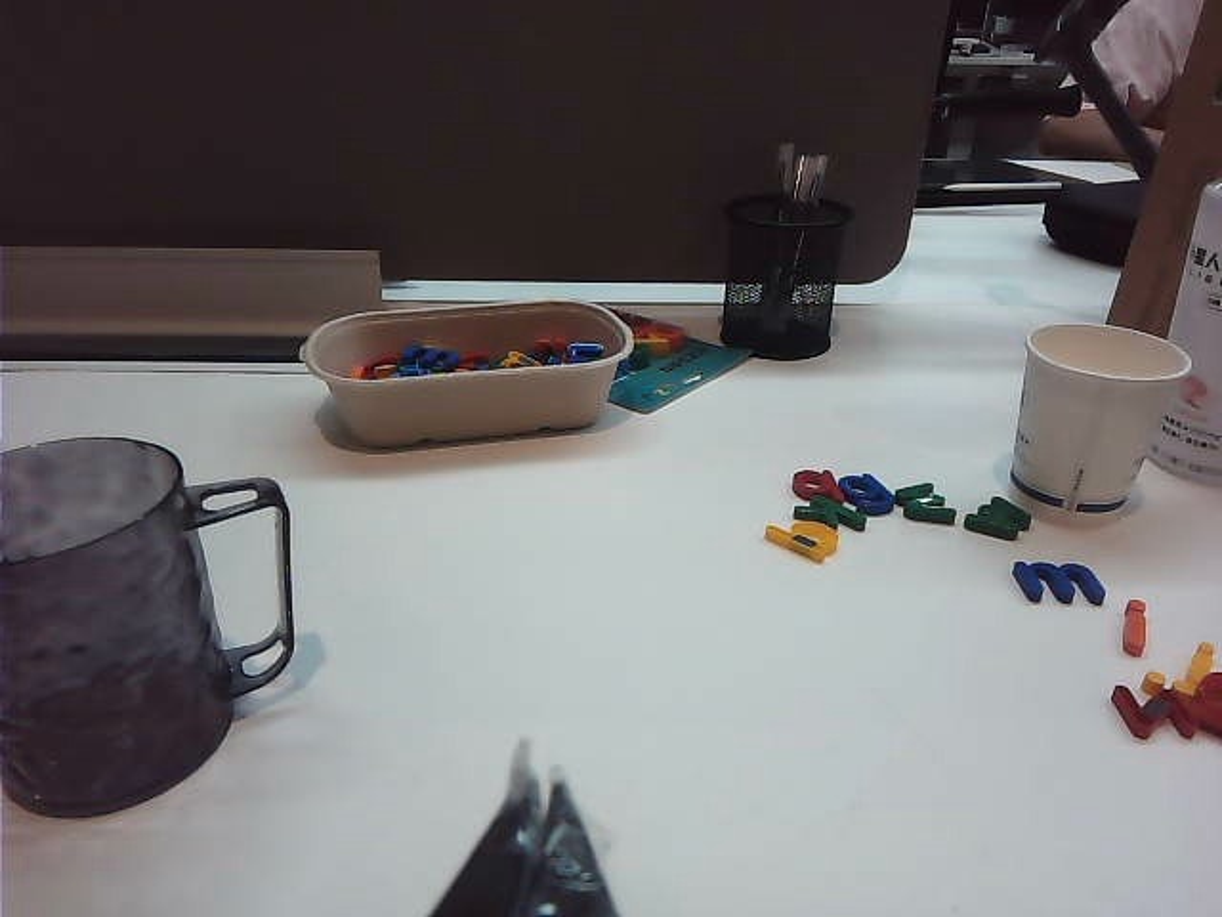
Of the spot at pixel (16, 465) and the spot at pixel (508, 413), the spot at pixel (16, 465) is higher.
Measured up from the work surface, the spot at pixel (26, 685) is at 2 inches.
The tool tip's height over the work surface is 6 inches.
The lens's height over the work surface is 9 inches.
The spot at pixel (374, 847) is 0 inches above the work surface.
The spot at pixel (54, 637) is 3 inches above the work surface.
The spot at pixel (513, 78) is 7 inches above the work surface.
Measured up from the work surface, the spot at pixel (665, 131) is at 5 inches.
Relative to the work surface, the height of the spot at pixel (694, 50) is 8 inches.
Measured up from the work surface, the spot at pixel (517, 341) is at 1 inch.
